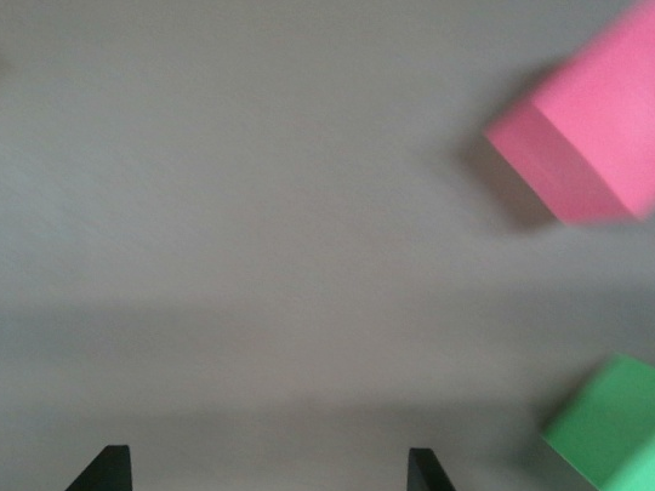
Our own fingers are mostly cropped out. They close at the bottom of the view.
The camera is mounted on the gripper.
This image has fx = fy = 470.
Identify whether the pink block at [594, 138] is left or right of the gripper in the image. right
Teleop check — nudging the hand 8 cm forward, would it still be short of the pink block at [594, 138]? No
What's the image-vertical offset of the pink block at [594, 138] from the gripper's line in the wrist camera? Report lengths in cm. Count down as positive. -12.3
